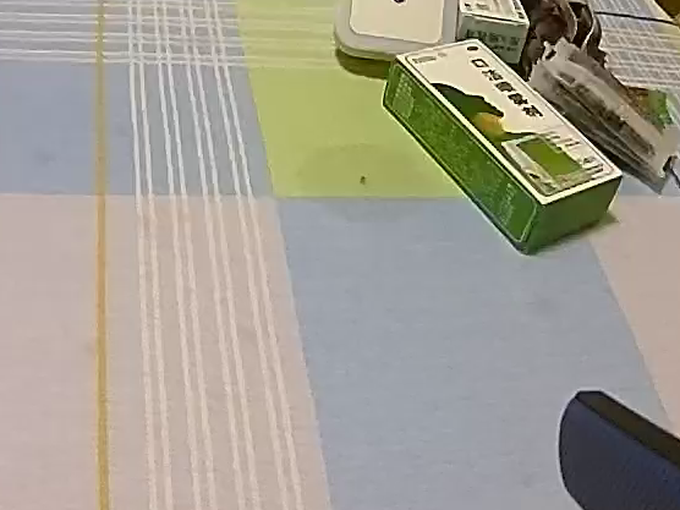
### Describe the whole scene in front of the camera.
A table is covered with a cloth patterned in blue, pale pink and lime green blocks, with white and yellow stripes. Near the top are a green and white box with printed characters, a smaller box, a white rounded item and some clear plastic packets. A dark blue object with a black edge pokes in at the lower right.

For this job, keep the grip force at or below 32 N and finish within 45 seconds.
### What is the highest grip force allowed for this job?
32 N

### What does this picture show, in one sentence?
It shows a patterned tablecloth with a printed box, a white item and some plastic packaging gathered toward the top, and part of a dark object at the lower right corner.

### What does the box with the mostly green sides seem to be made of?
Thin cardboard

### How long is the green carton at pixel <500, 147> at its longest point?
About 12.1 centimetres.

